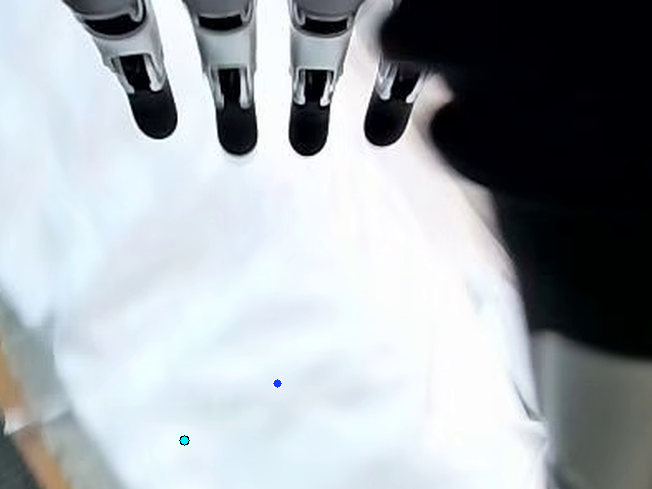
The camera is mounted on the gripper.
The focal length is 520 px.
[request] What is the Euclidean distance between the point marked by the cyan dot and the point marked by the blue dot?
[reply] about 7.0 centimeters
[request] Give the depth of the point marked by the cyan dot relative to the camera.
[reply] about 32.9 centimeters
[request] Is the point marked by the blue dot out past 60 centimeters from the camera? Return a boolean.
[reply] false
